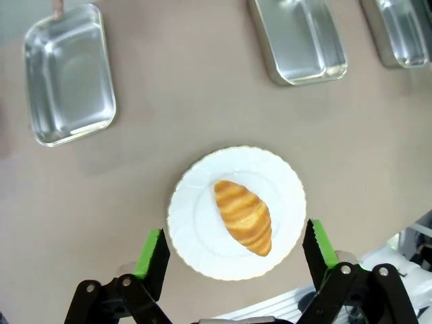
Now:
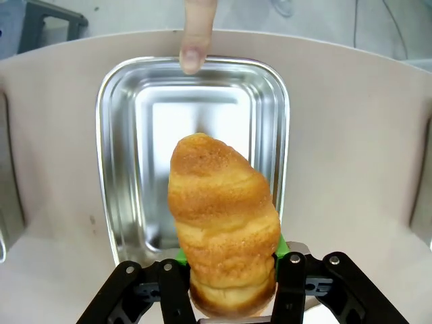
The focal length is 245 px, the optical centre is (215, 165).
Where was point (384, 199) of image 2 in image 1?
[223, 59]
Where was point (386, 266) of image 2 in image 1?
[268, 121]
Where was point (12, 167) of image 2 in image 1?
out of view
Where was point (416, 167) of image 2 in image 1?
[249, 31]
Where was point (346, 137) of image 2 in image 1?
[166, 26]
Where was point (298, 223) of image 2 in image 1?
[150, 88]
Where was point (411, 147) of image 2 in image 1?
[234, 18]
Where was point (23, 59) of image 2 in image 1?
out of view
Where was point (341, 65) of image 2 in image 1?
out of view
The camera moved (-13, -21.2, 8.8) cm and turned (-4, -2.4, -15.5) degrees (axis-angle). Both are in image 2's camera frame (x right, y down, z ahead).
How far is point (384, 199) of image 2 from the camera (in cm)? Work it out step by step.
Same point in image 1: (223, 59)
Lens distortion: too large to triangulate
Estimated depth ≈ 24.1 cm
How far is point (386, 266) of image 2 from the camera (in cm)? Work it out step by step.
Same point in image 1: (268, 121)
Lens distortion: too large to triangulate
Estimated depth ≈ 27.1 cm
